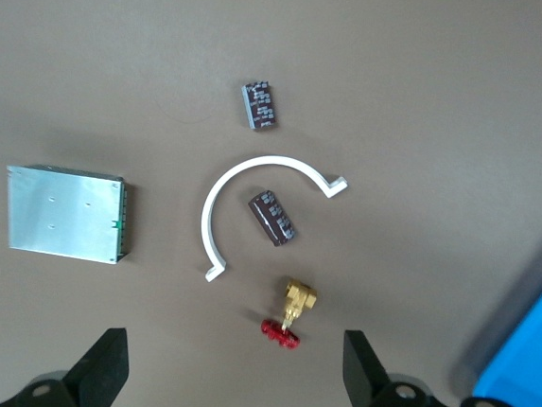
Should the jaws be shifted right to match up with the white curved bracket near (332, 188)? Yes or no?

Yes

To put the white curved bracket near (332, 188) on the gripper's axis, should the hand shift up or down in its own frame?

In the gripper's frame, the vertical direction toward the white curved bracket near (332, 188) is up.

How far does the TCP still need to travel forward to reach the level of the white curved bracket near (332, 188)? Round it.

Roughly 25cm ahead of the tips.

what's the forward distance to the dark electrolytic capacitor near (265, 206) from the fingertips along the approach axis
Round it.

I'd say 26cm.

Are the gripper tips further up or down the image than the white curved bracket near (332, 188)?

In the image, the gripper tips appear further down.

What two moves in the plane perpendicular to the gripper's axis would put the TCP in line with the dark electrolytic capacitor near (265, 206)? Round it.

It's 2cm to the right and 5cm up in the gripper's frame.

